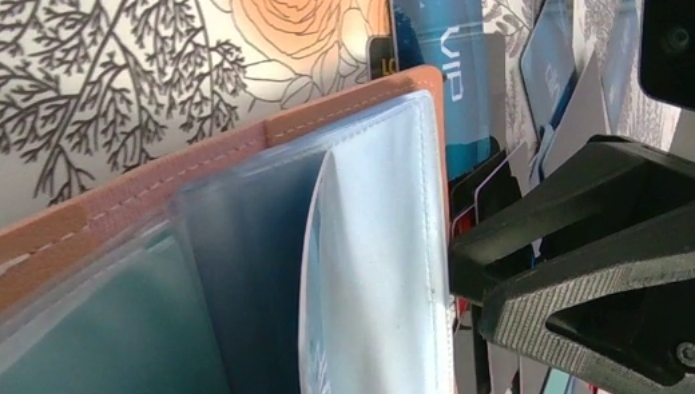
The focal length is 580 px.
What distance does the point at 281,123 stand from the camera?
10.7 centimetres

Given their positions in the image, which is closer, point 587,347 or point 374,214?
point 374,214

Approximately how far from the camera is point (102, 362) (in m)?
0.076

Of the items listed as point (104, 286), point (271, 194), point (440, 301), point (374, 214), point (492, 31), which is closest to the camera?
point (104, 286)

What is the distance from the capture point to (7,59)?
0.228 ft

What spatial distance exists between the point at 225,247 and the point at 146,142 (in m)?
0.021

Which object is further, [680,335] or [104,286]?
[680,335]

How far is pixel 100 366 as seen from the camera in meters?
0.075

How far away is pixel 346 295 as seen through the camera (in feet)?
0.379

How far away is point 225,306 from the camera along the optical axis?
95 mm

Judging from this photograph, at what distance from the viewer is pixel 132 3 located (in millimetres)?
84

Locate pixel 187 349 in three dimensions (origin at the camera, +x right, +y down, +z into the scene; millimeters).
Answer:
(-25, 24, 89)

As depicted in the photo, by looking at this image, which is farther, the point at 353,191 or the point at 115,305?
the point at 353,191

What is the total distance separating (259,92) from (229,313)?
0.041 meters

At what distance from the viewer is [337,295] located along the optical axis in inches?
4.46

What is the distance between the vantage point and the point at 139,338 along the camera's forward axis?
8.1cm

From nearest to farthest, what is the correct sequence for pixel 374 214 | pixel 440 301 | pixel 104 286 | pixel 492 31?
pixel 104 286 < pixel 374 214 < pixel 440 301 < pixel 492 31

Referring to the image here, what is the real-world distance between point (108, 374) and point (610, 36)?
1.067ft

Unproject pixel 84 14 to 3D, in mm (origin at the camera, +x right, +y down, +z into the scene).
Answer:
(-36, -25, 78)

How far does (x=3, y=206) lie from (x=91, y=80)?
21 mm

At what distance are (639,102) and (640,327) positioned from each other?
28.0 centimetres

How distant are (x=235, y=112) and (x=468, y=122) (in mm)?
96

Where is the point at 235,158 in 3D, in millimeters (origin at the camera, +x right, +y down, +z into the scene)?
(-19, -7, 98)
